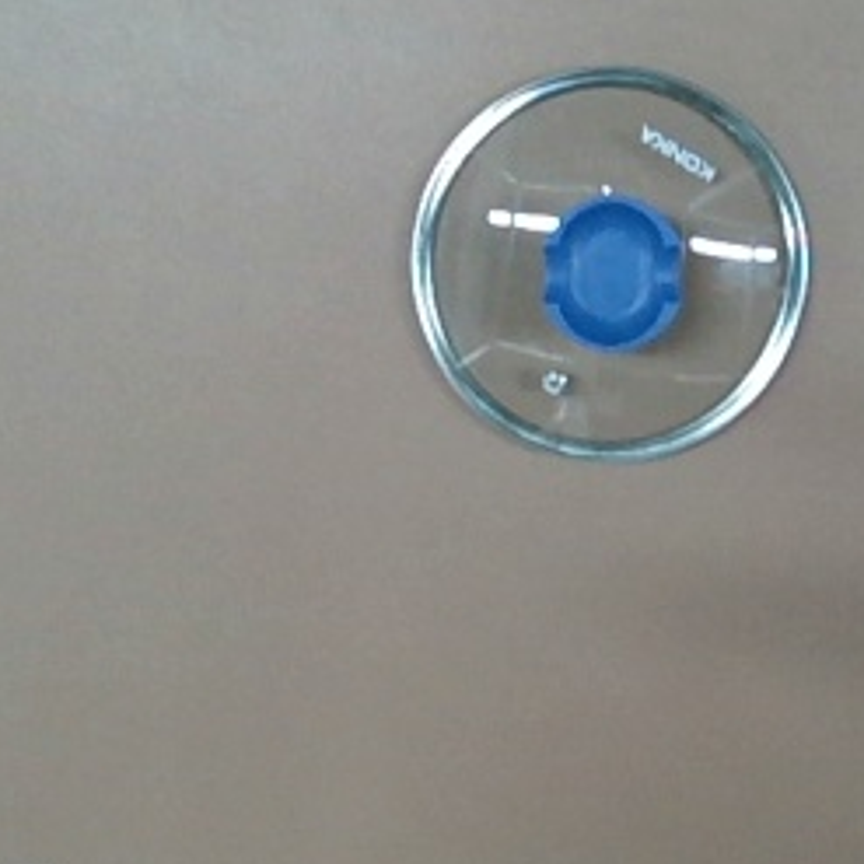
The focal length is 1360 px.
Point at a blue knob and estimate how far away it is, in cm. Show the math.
Position in the image: (610, 253)
Edge pixels: (613, 197), (613, 351)
Apparent size = 351 - 197 = 154 px
Physical size: about 6.2 cm
Depth = focal length * physical size / apparent size = 1360 * 6.2 / 154 = 54.8 cm
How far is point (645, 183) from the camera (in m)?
0.59
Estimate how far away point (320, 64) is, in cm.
58.6
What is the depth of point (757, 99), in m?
0.59
